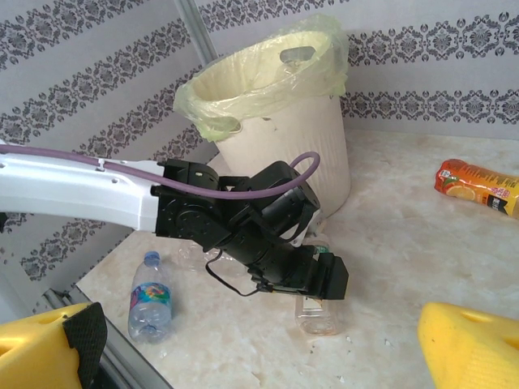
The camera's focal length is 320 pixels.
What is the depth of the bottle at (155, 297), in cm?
55.0
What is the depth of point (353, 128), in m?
0.83
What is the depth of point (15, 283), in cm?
37.8
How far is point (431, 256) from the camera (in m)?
0.49
